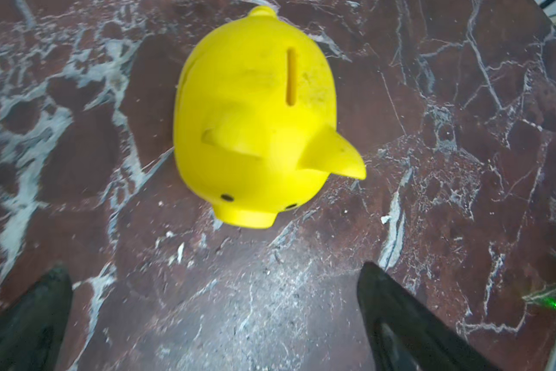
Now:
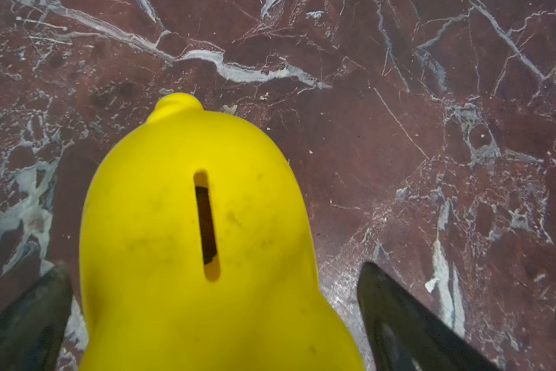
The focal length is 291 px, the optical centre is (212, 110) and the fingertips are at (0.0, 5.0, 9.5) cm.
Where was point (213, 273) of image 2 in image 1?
[291, 101]
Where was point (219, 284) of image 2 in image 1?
[293, 108]
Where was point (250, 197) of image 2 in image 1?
[317, 71]
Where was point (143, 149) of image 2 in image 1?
[253, 26]
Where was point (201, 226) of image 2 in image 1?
[288, 74]
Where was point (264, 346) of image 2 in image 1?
[310, 148]
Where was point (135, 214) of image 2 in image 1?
[248, 56]
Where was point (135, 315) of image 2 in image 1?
[240, 109]
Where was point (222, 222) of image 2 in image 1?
[300, 76]
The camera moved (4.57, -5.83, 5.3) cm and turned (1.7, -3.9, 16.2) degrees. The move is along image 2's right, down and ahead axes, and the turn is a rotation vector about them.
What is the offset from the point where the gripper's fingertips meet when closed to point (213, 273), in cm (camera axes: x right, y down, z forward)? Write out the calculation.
Same point in image 1: (291, 101)
Lens distortion: small
Corrected for the turn = (291, 101) rotated by (-1.7, 3.9, -16.2) degrees = (308, 85)
Disparity in y = 85 − 273 = -188 px
Pixels from centre = 85 − 110 = -25 px
Depth = (focal length × move down − pixels from centre × move ahead) / disparity = (291 × (-5.83) − (-25) × 5.3) / (-188) = (-1696.53 − (-132.5)) / (-188) = -1564.03 / (-188) = 8.3 cm
Right of the camera ≈ 0.0 cm
Down from the camera ≈ 4.4 cm
From the fingertips = (right, down, depth) − fingertips = (0.0, 4.4, 8.3) − (0.0, 5.0, 9.5) = (0.0, -0.6, -1.2) cm
Between the fingers? maybe
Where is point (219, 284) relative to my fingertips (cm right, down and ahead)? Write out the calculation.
Same point in image 1: (293, 108)
Lens distortion: small
Corrected for the turn = (293, 108) rotated by (-1.7, 3.9, -16.2) degrees = (312, 91)
Disparity in y = 91 − 284 = -193 px
Pixels from centre = 91 − 110 = -19 px
Depth = (focal length × move down − pixels from centre × move ahead) / disparity = (291 × (-5.83) − (-19) × 5.3) / (-193) = (-1696.53 − (-100.7)) / (-193) = -1595.83 / (-193) = 8.3 cm
Right of the camera ≈ 0.2 cm
Down from the camera ≈ 4.6 cm
From the fingertips = (right, down, depth) − fingertips = (0.2, 4.6, 8.3) − (0.0, 5.0, 9.5) = (0.2, -0.4, -1.2) cm
Between the fingers? yes
